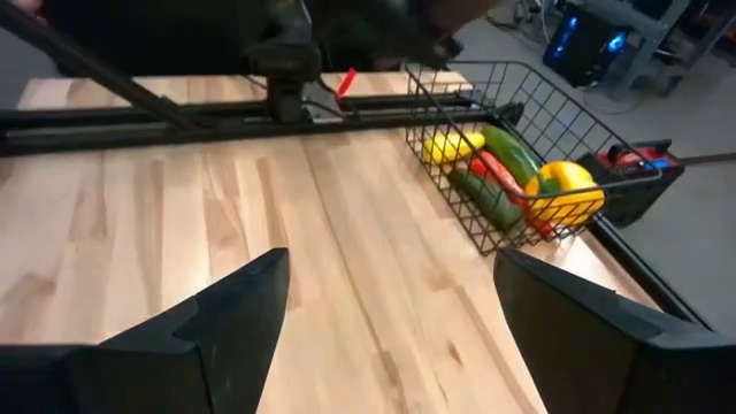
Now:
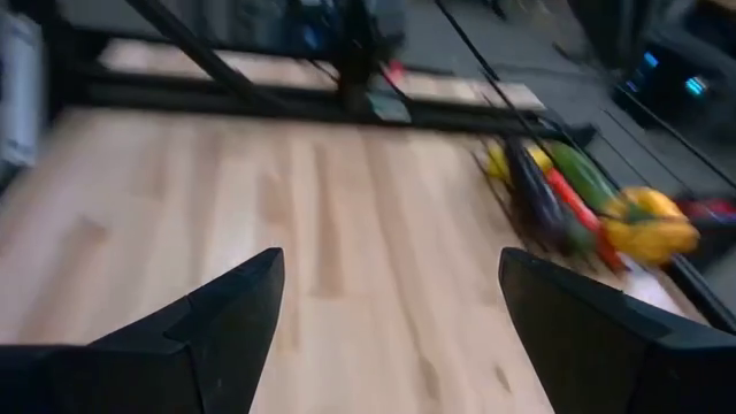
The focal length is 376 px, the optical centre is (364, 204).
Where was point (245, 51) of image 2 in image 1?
[170, 74]
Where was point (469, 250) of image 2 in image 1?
[415, 240]
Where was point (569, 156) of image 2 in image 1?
[499, 137]
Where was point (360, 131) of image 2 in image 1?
[301, 140]
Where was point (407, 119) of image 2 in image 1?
[342, 120]
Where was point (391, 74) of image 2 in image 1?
[326, 79]
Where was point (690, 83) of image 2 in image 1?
[610, 39]
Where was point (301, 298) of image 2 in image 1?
hidden
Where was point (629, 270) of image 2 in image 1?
[560, 237]
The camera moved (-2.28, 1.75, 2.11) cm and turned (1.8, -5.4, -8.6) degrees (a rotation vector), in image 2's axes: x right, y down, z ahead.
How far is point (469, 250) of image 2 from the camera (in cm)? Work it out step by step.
Match in image 1: (415, 240)
Lens distortion: small
Without the rotation = (415, 240) rotated by (-1.8, 5.4, 8.6) degrees = (445, 263)
Shift in x = 445 - 469 = -24 px
Pixels from centre = 445 - 364 = 81 px
Depth = (focal length * move right - pixels from centre * move ahead) / shift = (376 * (-2.28) - 81 * 2.11) / (-24) = (-857.28 - 170.91) / (-24) = -1028.19 / (-24) = 42.8 cm
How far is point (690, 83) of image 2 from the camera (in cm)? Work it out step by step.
Match in image 1: (610, 39)
Lens distortion: small
Without the rotation = (610, 39) rotated by (-1.8, 5.4, 8.6) degrees = (684, 85)
Shift in x = 684 - 690 = -6 px, too small to triangulate
Depth by eye ~ 255.4 cm
